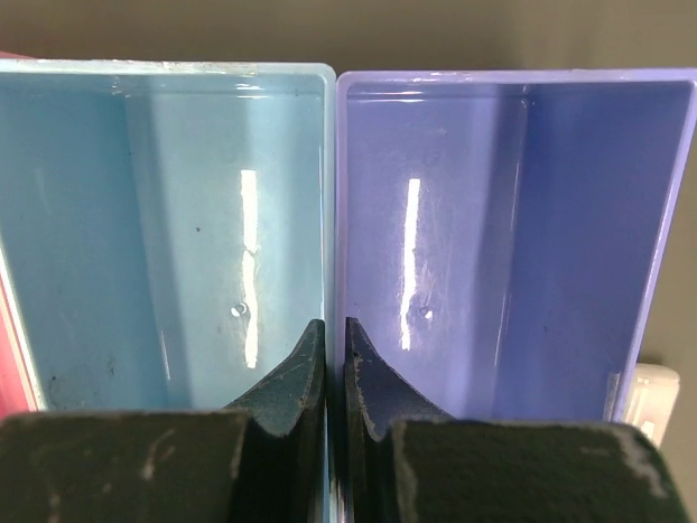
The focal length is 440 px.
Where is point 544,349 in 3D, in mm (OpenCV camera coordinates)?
(72, 32, 160)

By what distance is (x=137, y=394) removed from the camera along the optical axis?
0.18 meters

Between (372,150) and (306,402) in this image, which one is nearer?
(306,402)

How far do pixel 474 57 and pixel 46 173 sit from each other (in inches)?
5.57

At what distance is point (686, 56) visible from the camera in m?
0.15

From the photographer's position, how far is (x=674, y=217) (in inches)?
6.67

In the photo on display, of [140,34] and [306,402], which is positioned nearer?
[306,402]

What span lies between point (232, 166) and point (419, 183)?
0.231ft

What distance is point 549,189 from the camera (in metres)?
0.15

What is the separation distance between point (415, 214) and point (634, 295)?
0.258 ft

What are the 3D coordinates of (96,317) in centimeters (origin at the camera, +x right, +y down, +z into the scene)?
(-8.9, 2.0, 15.3)

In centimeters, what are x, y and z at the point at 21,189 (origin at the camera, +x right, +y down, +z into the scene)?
(-9.1, -2.0, 12.1)

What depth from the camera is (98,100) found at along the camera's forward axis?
144 mm

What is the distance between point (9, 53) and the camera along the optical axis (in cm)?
14.5

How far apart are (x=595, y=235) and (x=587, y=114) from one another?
0.04m

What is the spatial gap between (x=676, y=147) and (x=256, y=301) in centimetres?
14.9

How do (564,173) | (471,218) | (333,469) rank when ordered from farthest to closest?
(471,218), (564,173), (333,469)

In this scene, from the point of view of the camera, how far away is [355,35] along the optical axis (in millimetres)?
148

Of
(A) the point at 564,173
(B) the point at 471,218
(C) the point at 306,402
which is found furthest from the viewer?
(B) the point at 471,218

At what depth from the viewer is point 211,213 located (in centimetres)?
17.1

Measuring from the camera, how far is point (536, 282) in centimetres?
16.2

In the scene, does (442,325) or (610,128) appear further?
(442,325)

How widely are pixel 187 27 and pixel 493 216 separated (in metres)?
0.13
